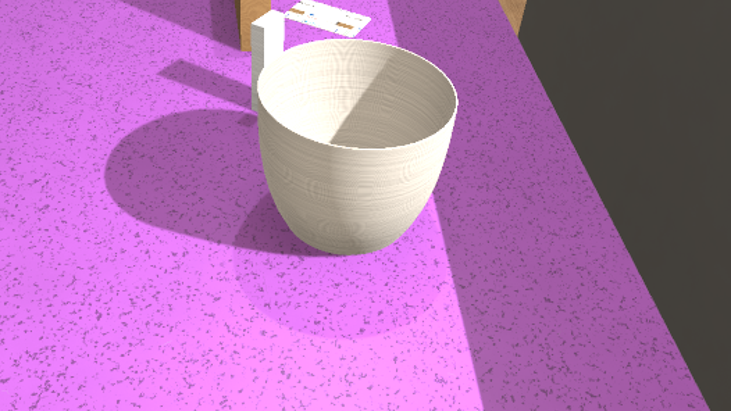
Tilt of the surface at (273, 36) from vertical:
0°
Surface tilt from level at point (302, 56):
90°
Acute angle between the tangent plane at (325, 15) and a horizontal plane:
0°
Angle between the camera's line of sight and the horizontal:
42°
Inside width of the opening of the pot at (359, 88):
13 cm
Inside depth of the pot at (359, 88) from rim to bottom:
11 cm
